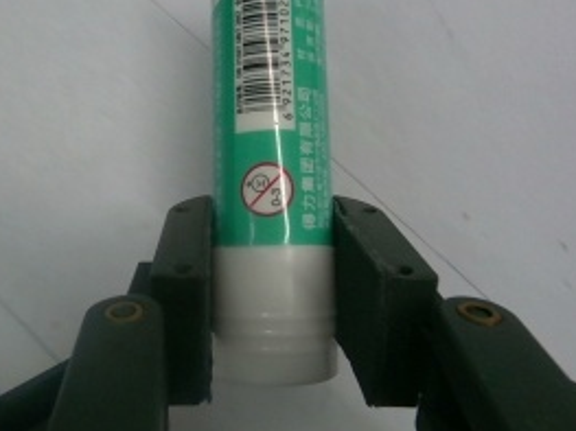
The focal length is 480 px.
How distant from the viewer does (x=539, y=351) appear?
0.07m

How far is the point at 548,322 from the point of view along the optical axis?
0.489 ft

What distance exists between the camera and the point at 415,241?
145mm

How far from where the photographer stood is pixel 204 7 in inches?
5.73

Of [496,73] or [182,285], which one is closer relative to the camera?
[182,285]

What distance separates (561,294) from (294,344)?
103 mm

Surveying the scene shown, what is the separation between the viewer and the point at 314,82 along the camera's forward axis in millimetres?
92

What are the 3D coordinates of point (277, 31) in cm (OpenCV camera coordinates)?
(-0.2, -3.4, 8.9)

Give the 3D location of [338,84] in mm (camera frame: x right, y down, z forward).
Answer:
(15, -40, 149)

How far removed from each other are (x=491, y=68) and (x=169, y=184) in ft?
0.35

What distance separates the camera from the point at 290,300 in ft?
0.28

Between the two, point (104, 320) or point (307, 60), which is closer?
point (104, 320)

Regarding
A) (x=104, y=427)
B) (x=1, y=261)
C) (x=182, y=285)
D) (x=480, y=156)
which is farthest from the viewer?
(x=480, y=156)

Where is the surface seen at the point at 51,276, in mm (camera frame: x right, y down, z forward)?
(-67, 17, 127)

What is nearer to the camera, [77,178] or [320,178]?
[320,178]

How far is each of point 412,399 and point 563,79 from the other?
0.420 ft

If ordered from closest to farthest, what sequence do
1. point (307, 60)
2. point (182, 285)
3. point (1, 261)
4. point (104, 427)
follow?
point (104, 427) → point (182, 285) → point (307, 60) → point (1, 261)

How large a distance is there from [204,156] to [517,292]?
0.10 m

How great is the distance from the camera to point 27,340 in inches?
4.87

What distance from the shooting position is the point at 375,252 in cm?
7.9

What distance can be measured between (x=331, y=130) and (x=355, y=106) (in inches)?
0.43

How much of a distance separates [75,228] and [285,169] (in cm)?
7.4

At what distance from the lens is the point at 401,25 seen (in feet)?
0.51
